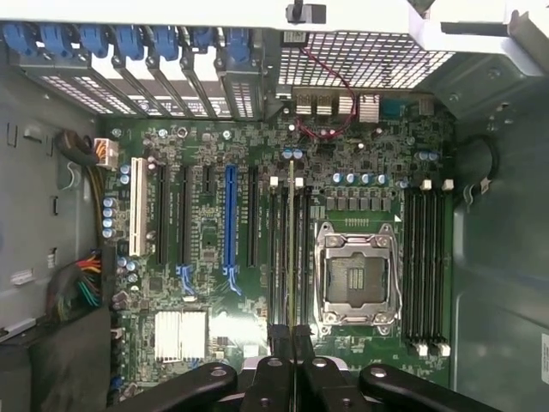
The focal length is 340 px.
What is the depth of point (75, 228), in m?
0.274
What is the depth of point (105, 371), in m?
0.273
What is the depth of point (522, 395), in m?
0.227
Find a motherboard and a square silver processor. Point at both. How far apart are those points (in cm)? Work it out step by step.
Motherboard: pixel (244, 227), depth ≈ 30.8 cm
Square silver processor: pixel (357, 292), depth ≈ 30.8 cm
Gap across the image ≈ 11.8 cm
Depth gap = 30.8 - 30.8 = 0.0 cm
Straight-line distance = √(gap across the image² + depth gap²) = √(11.8² + 0.0²) = 11.8 cm
